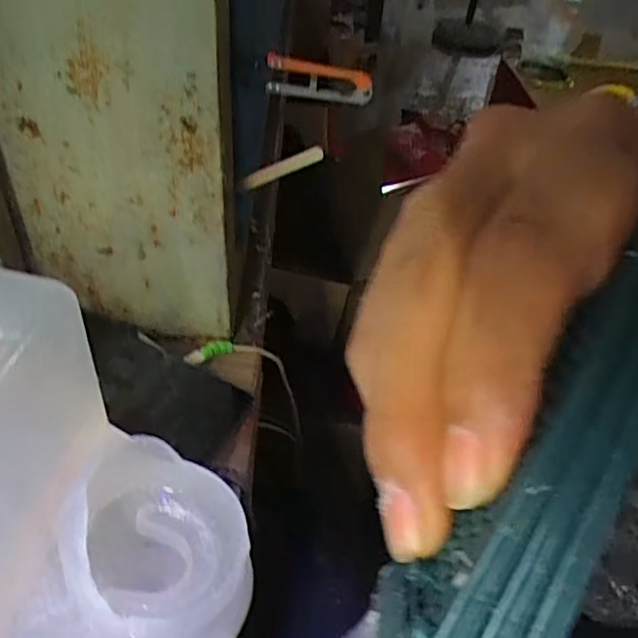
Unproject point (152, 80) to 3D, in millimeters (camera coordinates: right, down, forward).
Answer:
(-92, -132, 347)

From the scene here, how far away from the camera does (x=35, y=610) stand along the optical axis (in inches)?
11.36

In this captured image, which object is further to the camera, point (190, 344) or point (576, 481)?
point (190, 344)

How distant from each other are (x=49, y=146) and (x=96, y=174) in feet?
0.099

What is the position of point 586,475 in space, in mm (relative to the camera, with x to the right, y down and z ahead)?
(44, 26, 104)

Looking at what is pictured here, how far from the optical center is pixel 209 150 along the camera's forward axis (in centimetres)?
37.5

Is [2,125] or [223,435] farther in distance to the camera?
[223,435]

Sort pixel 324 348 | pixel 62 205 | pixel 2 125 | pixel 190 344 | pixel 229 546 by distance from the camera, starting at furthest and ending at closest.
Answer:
1. pixel 324 348
2. pixel 190 344
3. pixel 62 205
4. pixel 2 125
5. pixel 229 546

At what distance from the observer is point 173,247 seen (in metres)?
0.428

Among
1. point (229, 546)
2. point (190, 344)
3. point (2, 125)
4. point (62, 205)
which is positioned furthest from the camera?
point (190, 344)

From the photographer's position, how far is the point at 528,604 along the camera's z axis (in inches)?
3.97

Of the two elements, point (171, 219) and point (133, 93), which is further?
point (171, 219)

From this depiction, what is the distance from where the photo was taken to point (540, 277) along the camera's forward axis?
0.114 meters

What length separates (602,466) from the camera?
105mm

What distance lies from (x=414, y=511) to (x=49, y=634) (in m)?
0.243

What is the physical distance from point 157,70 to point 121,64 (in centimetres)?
1.9

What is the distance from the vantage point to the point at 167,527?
0.335 meters

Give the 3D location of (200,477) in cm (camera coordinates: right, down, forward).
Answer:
(-6.4, 8.5, 33.5)

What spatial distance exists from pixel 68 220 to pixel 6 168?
47 millimetres

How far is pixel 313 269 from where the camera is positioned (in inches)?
41.77

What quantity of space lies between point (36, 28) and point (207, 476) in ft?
0.825

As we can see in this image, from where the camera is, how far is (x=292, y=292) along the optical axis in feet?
3.006

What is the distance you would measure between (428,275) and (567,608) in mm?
64
